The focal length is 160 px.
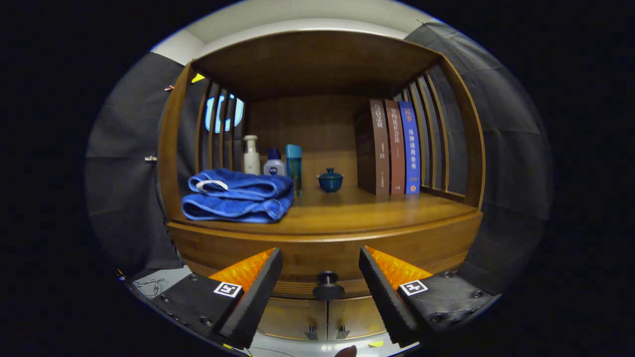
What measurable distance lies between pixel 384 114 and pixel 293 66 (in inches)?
10.17

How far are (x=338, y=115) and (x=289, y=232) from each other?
1.492 ft

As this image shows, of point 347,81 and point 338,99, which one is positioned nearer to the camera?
point 347,81

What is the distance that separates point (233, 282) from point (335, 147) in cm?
48.6

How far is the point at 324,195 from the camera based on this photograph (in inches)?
15.38

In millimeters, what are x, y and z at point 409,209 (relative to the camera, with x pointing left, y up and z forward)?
(-146, -46, 239)

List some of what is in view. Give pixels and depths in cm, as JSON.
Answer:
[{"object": "tall teal bottle", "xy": [293, 166], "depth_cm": 37.7}]

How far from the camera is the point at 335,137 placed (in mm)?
496

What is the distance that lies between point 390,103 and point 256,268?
436 mm

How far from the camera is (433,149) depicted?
305 millimetres

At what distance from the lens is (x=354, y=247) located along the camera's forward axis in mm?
165

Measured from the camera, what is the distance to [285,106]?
0.478 m

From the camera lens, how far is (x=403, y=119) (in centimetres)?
32.7

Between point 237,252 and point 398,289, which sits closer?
point 398,289

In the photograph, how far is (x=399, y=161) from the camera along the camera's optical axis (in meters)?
0.351

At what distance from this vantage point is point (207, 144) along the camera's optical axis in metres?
0.309

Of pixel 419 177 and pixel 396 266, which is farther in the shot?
pixel 419 177

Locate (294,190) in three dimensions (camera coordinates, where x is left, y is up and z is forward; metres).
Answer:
(0.066, -0.015, 0.387)
